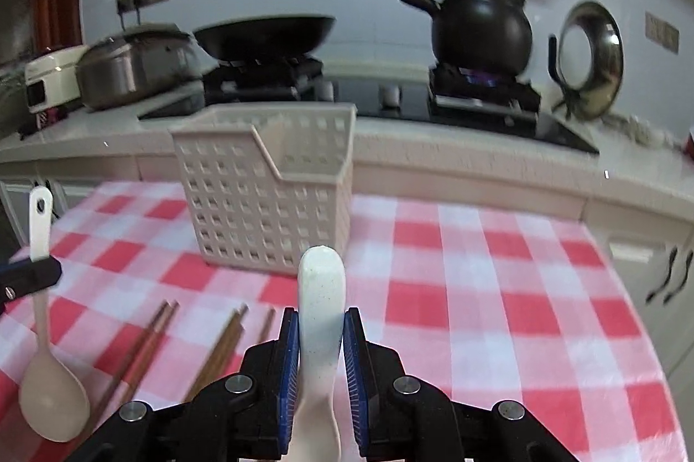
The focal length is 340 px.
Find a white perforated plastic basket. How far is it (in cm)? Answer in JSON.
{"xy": [266, 171], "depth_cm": 26.5}
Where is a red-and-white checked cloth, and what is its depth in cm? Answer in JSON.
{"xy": [494, 306], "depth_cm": 28.1}
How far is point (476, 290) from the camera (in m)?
0.300
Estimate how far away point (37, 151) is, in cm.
57.1
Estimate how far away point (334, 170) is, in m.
0.333
